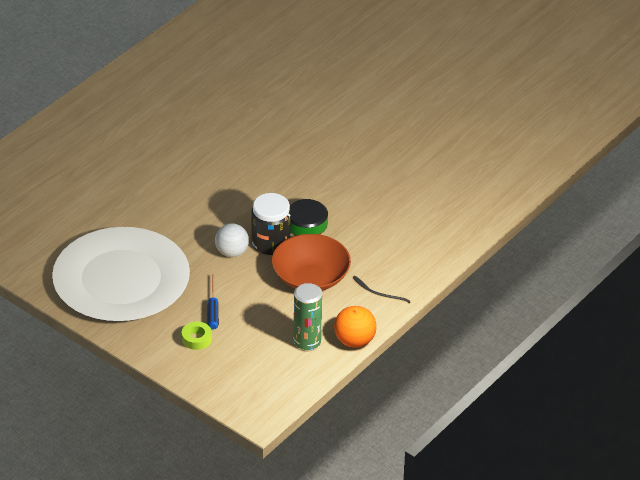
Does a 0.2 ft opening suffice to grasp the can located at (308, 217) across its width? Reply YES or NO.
NO

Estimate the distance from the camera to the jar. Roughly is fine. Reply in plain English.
16 ft or so.

